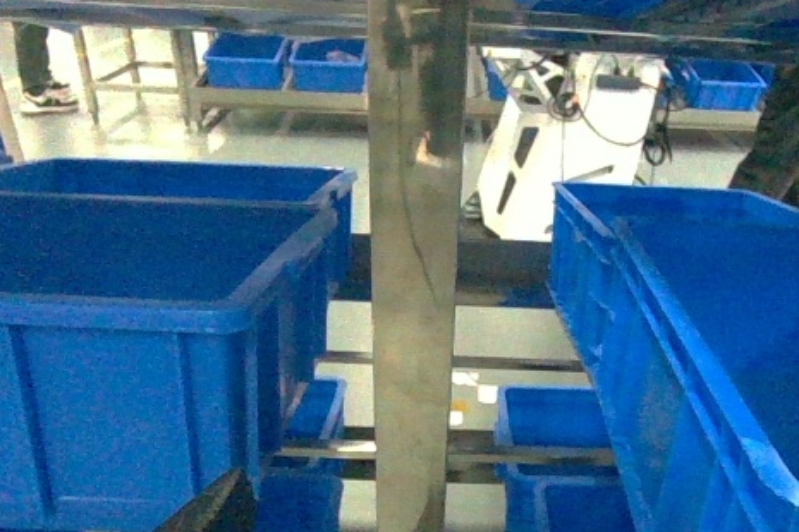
the blue box at (124, 345) left or right of hand	Left.
the blue box at (124, 345) along-axis distance ahead of gripper	11.1 in.
